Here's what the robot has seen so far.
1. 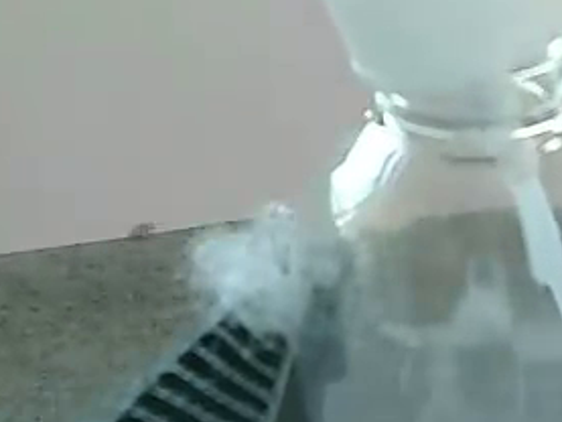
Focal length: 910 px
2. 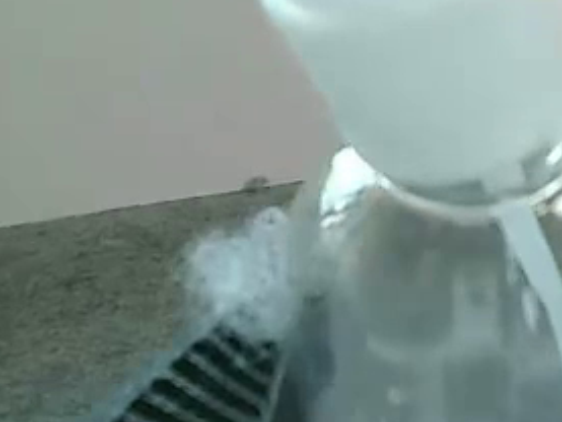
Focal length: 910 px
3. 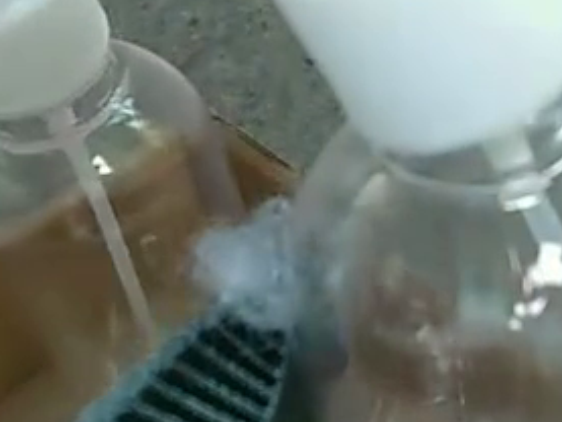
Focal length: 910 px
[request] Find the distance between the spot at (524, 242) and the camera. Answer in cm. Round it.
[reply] 10
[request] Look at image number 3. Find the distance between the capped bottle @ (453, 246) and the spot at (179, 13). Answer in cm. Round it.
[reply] 22
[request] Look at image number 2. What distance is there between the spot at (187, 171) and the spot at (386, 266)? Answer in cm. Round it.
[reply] 41
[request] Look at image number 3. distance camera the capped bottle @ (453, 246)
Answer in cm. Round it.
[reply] 10
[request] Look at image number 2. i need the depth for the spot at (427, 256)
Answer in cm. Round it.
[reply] 10
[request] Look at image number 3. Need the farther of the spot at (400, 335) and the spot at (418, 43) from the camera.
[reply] spot at (400, 335)
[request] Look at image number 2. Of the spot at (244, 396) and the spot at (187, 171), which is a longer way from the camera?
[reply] spot at (187, 171)
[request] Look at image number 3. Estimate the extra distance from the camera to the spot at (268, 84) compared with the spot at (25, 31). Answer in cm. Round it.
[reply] 16
